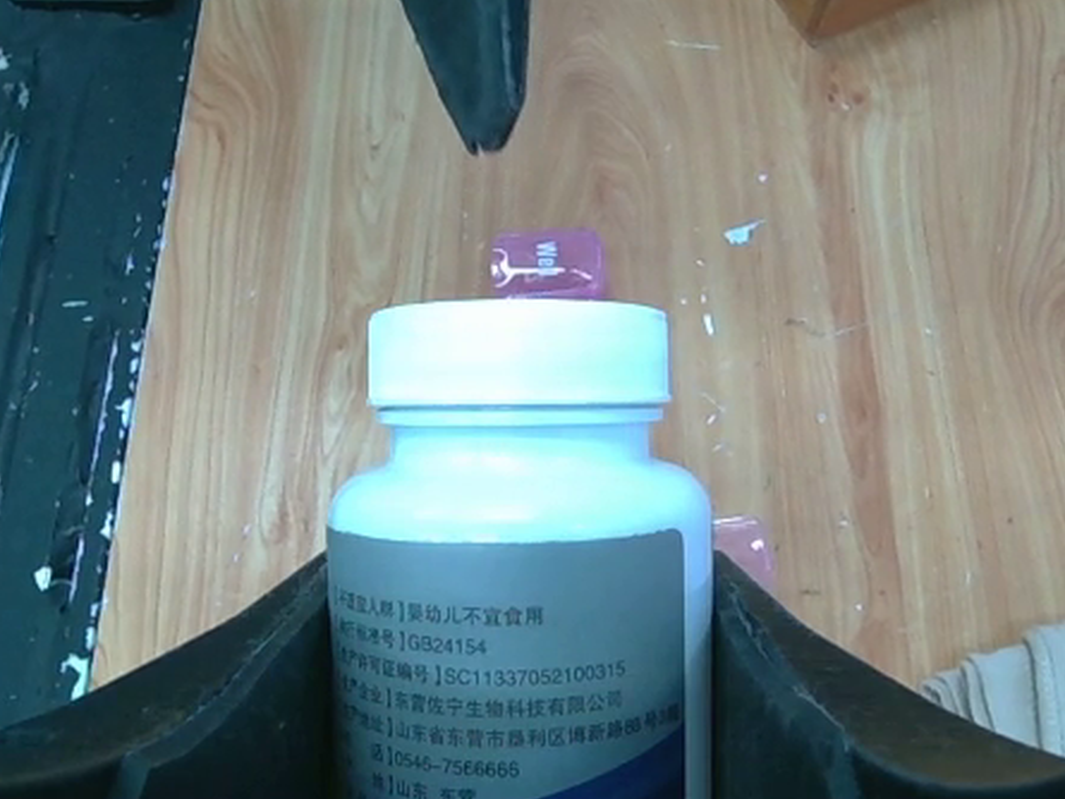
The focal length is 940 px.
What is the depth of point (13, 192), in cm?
36.3
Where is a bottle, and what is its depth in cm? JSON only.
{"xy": [520, 563], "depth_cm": 9.9}
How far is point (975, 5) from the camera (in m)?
0.40
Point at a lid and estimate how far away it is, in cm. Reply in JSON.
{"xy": [498, 350], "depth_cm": 10.3}
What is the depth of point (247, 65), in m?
0.39
